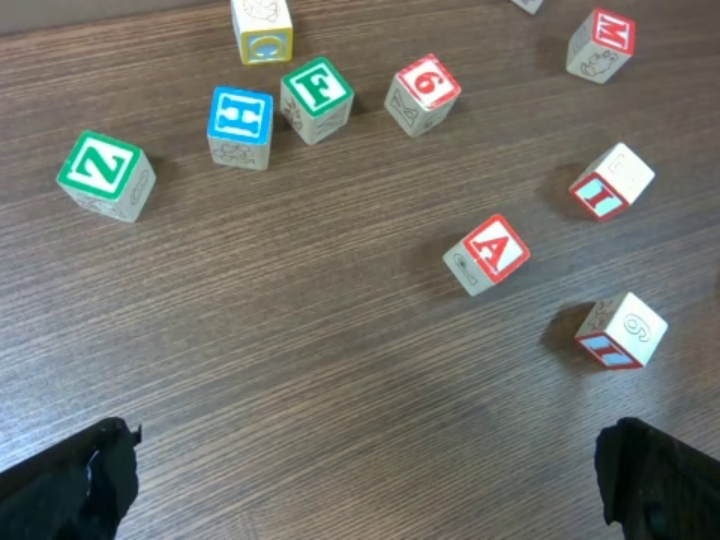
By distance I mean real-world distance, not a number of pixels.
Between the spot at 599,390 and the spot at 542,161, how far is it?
5.7 inches.
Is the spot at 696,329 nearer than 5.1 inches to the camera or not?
No.
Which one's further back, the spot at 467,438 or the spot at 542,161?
The spot at 542,161.
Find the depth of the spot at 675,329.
11.5 inches.
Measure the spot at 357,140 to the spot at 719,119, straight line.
10.8 inches.
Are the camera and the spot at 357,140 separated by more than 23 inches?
No.
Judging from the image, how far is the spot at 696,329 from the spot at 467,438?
6.6 inches.
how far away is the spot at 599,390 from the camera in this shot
10.8 inches.
